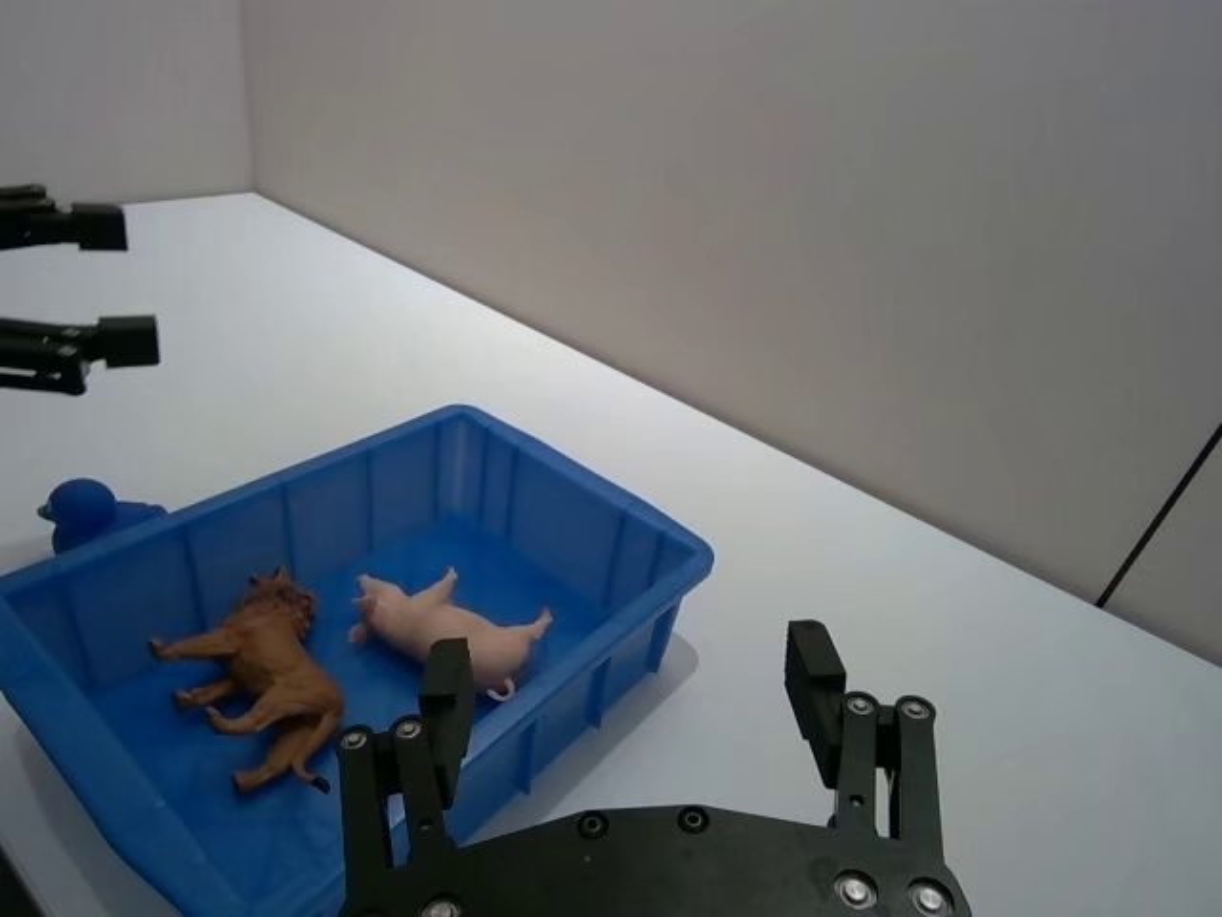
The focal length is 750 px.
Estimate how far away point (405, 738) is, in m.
0.145
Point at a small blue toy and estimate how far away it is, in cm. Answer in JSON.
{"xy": [83, 507], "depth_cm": 34.8}
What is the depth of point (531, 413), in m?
0.558
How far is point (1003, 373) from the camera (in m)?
0.518
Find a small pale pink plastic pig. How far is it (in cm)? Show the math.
Pixel: (422, 619)
Edge pixels: (361, 589), (526, 655)
Span in pixels = √((526 − 361)² + (655 − 589)²) = 178 px
Real span ≈ 8.4 cm
Distance = focal length × real span / span in pixels = 750 × 8.4 / 178 = 35.4 cm
